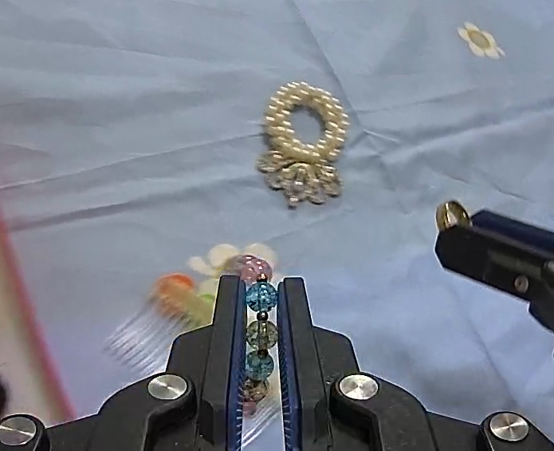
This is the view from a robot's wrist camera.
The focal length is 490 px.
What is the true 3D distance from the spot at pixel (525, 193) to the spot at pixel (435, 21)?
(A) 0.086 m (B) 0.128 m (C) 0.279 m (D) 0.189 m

(D)

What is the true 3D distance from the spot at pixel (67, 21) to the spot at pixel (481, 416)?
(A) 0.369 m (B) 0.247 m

(A)

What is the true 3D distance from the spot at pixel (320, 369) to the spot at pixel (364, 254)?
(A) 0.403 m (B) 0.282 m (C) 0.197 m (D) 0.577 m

(C)

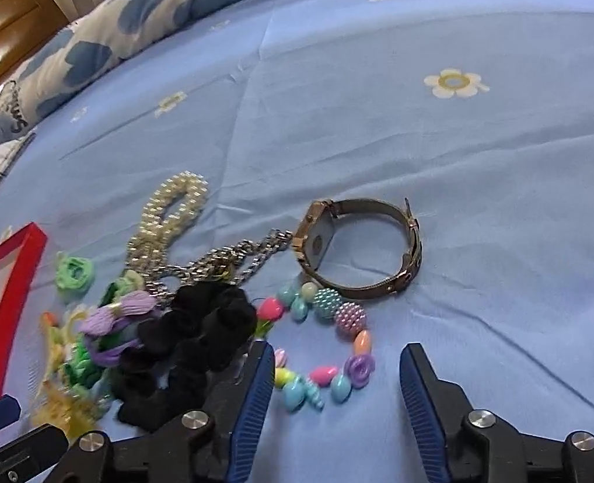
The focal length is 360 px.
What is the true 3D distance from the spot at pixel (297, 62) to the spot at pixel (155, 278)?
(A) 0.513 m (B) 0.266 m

(B)

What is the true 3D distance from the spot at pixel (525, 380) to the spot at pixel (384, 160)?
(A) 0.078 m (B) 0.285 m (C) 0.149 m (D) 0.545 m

(C)

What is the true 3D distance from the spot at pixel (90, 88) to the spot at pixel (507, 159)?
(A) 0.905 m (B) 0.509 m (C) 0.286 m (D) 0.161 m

(A)

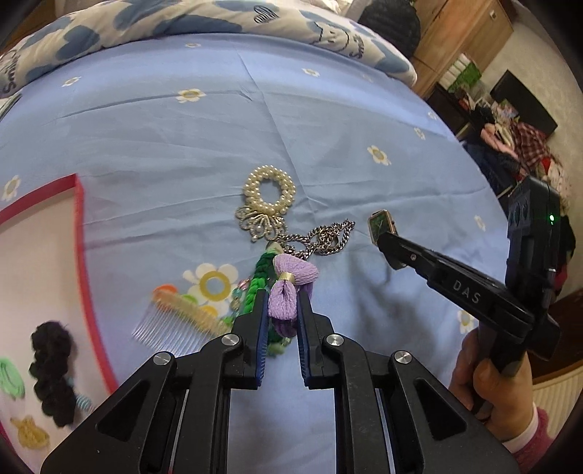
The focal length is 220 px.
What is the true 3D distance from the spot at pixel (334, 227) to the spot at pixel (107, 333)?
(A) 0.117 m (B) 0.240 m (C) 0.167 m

(B)

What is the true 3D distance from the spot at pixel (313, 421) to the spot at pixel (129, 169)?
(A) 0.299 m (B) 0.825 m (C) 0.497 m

(A)

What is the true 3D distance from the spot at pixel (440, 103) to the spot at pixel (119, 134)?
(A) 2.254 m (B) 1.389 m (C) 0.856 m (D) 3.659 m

(A)

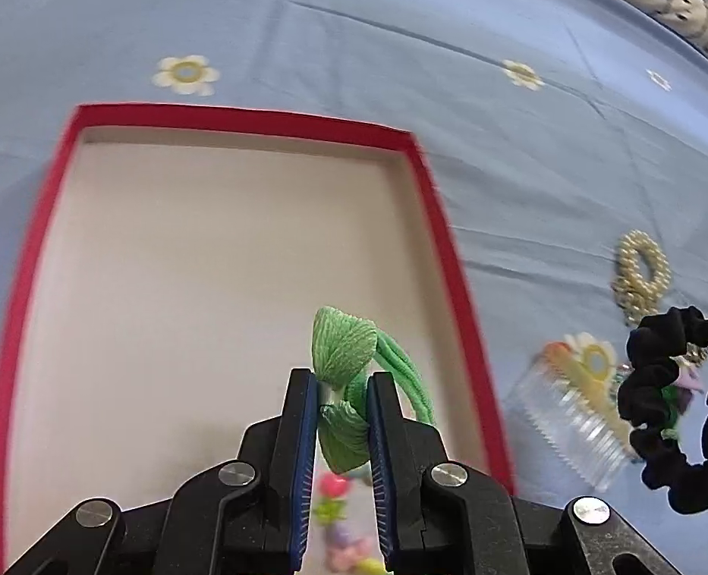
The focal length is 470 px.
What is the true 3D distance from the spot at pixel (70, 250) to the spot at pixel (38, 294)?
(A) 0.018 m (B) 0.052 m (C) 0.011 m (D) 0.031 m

(D)

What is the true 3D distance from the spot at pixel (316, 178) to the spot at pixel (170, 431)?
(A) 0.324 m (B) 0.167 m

(B)

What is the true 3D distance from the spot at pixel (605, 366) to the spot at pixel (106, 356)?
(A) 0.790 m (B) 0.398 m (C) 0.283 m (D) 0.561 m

(C)

